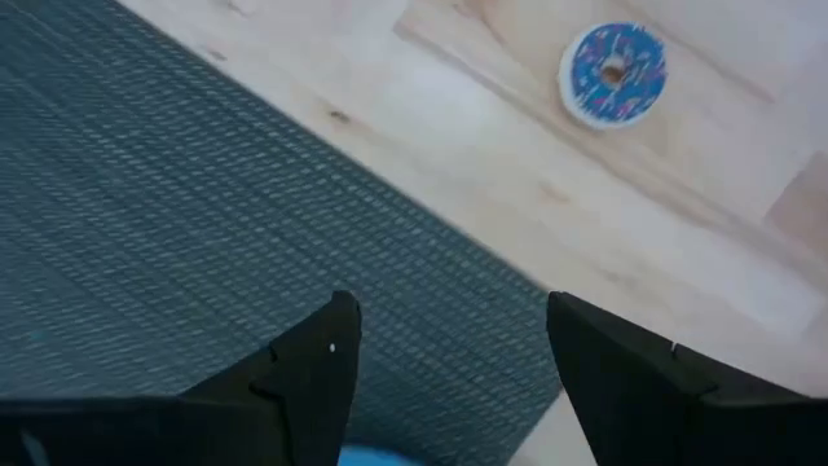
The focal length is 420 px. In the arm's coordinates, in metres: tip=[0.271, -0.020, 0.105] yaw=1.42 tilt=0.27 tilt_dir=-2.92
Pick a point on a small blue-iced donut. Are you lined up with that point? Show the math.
Small blue-iced donut: pixel (615, 74)
Going straight down, the gripper lands at: (458, 248)
Offset right in the image: about 0.073 m
Offset up in the image: about 0.086 m
Image right, in the arm's axes = (cos(yaw), sin(yaw)) = (cos(1.42), sin(1.42)) = (0.150, 0.989)
Image up, in the arm's axes = (-sin(yaw), cos(yaw)) = (-0.989, 0.150)
Move = offset right * image right + offset up * image up = 0.073 * (0.150, 0.989) + 0.086 * (-0.989, 0.150) = (-0.074, 0.085) m
New position = tip + move = (0.271, -0.020) + (-0.074, 0.085) = (0.197, 0.065) m
Length of the move = sqrt((-0.074)^2 + 0.085^2) = 0.113 m
Lined up (within 0.02 m)? 0.113 >= 0.02, so no
